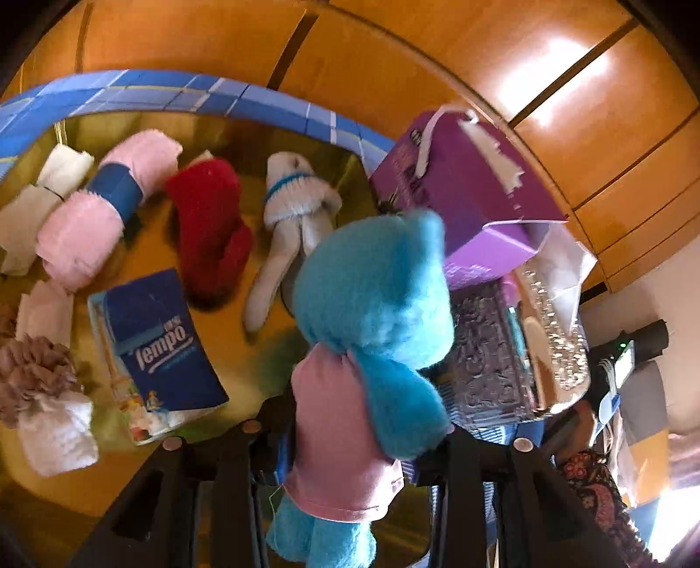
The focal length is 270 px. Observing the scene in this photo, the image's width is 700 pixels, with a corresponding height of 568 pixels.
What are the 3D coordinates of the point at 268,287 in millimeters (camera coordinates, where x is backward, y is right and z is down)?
(-144, -44, -9)

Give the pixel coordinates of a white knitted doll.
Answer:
[293,206]

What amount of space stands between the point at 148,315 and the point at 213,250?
0.06 metres

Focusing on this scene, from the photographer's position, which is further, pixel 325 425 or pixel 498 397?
pixel 498 397

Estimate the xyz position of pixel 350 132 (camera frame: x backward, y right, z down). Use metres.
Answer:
(-0.323, 0.004, -0.244)

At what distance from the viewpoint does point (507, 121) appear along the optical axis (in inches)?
13.55

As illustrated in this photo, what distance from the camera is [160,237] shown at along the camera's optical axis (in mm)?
146

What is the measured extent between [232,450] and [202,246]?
4.53 inches

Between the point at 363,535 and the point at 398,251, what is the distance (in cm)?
10.2

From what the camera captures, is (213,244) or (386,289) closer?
(386,289)

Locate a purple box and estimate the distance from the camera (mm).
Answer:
(464, 192), 112 mm

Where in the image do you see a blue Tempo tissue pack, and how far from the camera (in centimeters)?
[162,341], 10.0 centimeters

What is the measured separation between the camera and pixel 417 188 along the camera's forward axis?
0.460 feet

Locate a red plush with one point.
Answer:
(210,223)

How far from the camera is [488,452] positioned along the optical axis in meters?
0.07

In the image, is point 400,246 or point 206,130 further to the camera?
point 206,130

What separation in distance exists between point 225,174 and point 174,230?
54 mm

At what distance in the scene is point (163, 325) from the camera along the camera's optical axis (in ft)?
0.34

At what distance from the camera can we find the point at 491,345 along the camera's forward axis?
15.9cm

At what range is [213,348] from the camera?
0.14m

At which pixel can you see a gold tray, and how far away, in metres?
(245, 363), 0.146 metres

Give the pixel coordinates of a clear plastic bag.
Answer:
(564, 282)

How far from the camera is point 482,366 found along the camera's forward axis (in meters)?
0.16
